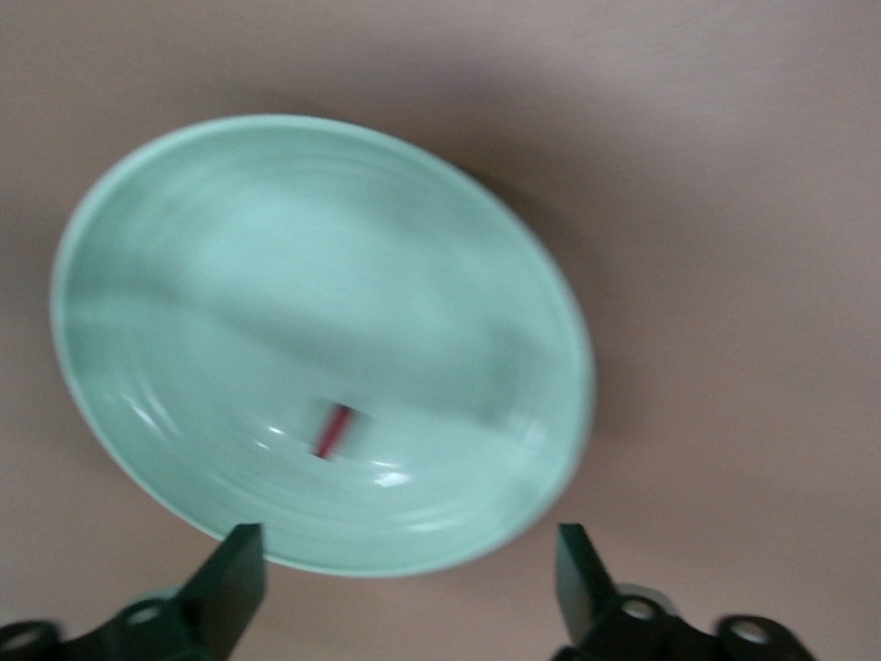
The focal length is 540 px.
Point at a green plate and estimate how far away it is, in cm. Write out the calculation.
Pixel: (270, 274)
Edges: (62, 240), (581, 448)
Apparent size = sqrt((581 - 62)^2 + (448 - 240)^2) = 559 px
Physical size: about 19.1 cm
Depth = focal length * physical size / apparent size = 540 * 19.1 / 559 = 18.5 cm
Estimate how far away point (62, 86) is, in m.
0.18
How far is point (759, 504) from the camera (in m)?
0.23
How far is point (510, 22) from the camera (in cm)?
15.7
